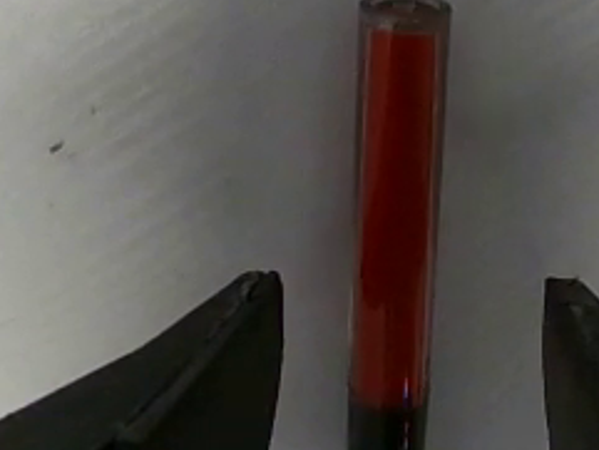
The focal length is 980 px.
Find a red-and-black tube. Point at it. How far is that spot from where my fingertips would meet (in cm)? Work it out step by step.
Where the fingertips would meet: pixel (408, 298), depth: about 14.9 cm
Red-and-black tube: pixel (403, 28), depth: about 13.2 cm
Ahead = object depth - fingertip depth = 13.2 - 14.9 = -1.7 cm
Right of the fingertips: about 0.0 cm
Down from the fingertips: about -3.8 cm
Straight-line distance = sqrt(ahead^2 + right^2 + down^2) = sqrt((-1.7)^2 + 0.0^2 + (-3.8)^2) = 4.2 cm
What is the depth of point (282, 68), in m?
0.14
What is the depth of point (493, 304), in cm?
16.7
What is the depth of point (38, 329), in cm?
15.7
